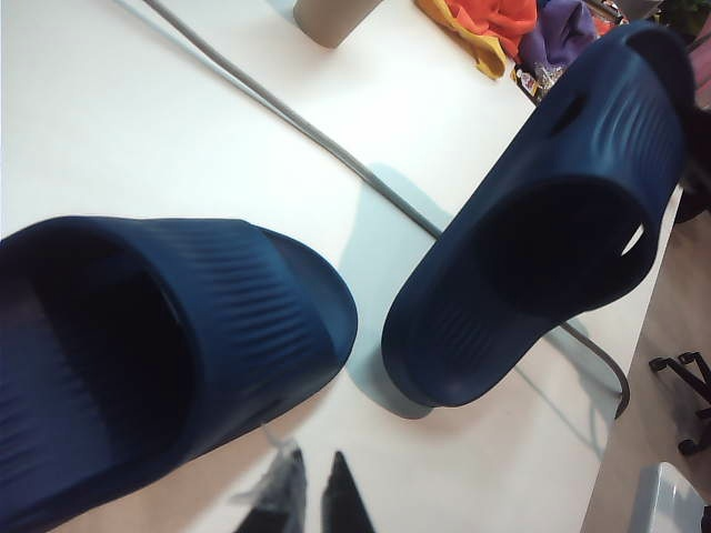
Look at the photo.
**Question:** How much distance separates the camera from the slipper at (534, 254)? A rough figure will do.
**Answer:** 33 cm.

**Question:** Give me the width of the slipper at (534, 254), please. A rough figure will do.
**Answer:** 11 cm.

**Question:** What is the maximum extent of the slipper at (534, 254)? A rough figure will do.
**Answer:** 27 cm.

